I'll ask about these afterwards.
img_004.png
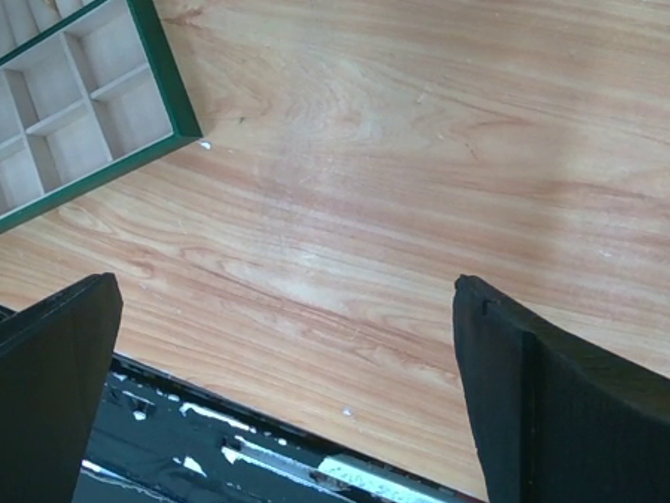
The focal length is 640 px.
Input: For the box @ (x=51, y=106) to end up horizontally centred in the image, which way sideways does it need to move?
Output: right
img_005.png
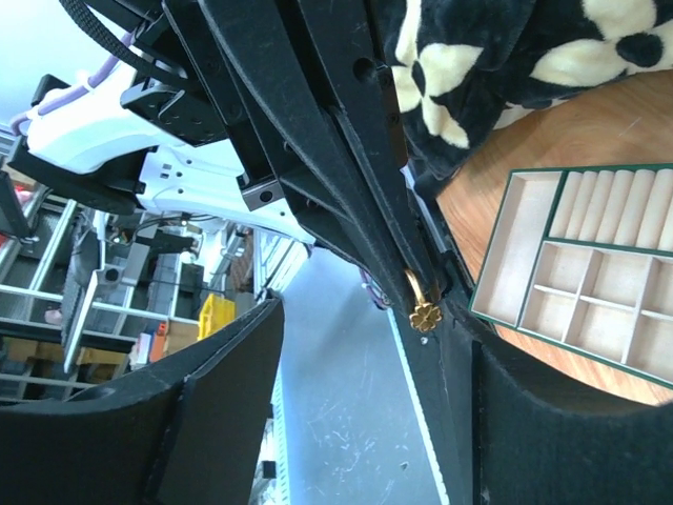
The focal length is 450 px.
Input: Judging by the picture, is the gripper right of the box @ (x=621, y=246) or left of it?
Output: left
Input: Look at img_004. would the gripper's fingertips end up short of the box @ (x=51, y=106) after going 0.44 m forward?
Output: no
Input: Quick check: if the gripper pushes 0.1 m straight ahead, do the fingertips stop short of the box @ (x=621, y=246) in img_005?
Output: yes
